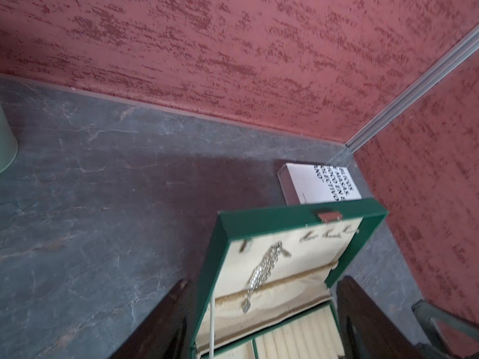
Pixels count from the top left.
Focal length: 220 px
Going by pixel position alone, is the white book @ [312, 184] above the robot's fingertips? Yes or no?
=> Yes.
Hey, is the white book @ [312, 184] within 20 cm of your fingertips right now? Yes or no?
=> no
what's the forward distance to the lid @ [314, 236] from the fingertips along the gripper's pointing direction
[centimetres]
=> Roughly 14.5 cm ahead of the tips.
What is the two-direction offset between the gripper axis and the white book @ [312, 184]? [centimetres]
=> Move 11.0 cm right and 18.5 cm down.
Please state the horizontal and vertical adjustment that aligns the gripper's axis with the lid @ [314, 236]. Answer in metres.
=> It's 0.062 m right and 0.114 m down in the gripper's frame.
